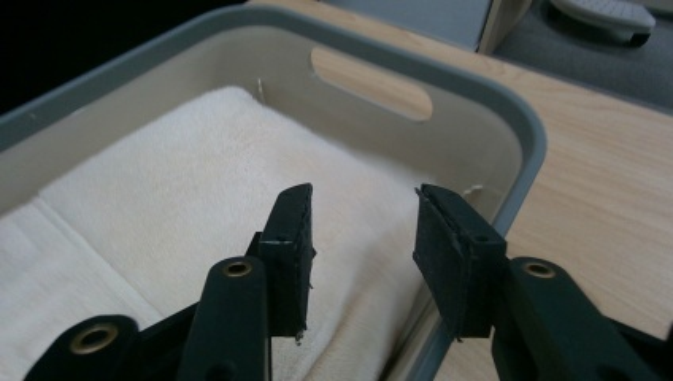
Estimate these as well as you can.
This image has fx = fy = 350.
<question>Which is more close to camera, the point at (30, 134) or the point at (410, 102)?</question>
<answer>point at (30, 134)</answer>
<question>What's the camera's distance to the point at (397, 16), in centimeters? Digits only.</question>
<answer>128.5</answer>
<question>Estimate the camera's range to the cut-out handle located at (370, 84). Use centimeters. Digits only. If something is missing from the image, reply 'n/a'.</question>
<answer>29.5</answer>
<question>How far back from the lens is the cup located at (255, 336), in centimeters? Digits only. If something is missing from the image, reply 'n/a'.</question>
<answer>n/a</answer>
